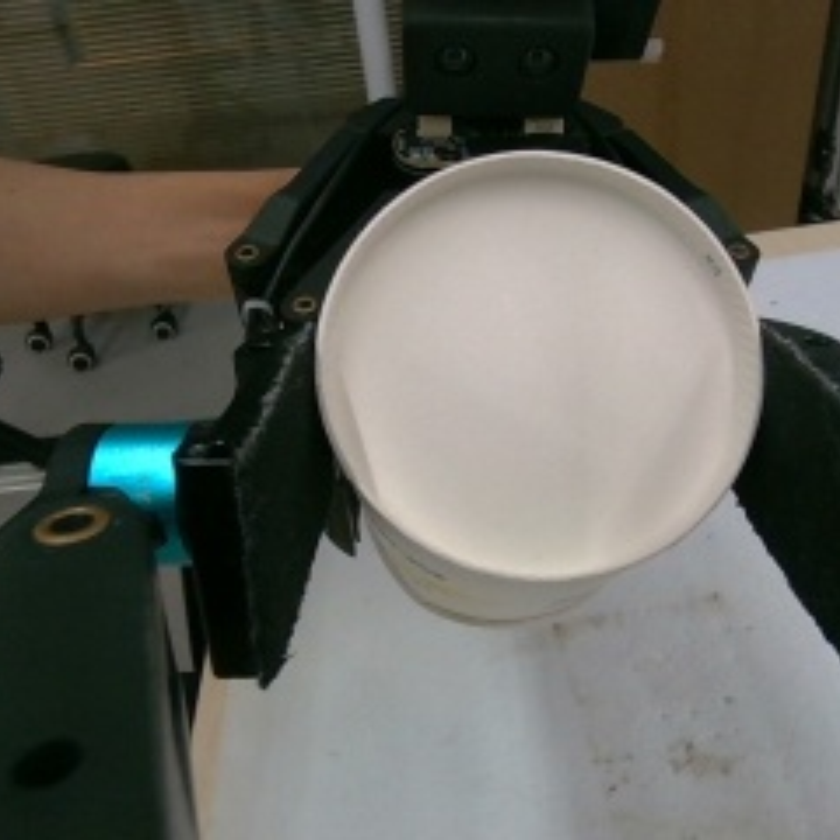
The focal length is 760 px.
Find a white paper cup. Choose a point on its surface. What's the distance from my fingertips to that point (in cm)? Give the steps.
Where the fingertips would meet: pixel (532, 463), depth ≈ 11.2 cm
White paper cup: pixel (540, 344), depth ≈ 9.4 cm
Forward = object depth - fingertip depth = 9.4 - 11.2 = -1.8 cm
Right of the fingertips ≈ 0.0 cm
Down from the fingertips ≈ -1.6 cm
Total distance = sqrt(forward^2 + right^2 + down^2) = sqrt((-1.8)^2 + 0.0^2 + (-1.6)^2) = 2.4 cm
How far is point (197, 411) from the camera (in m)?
1.634
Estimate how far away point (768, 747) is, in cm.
27.2
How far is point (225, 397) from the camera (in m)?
1.678
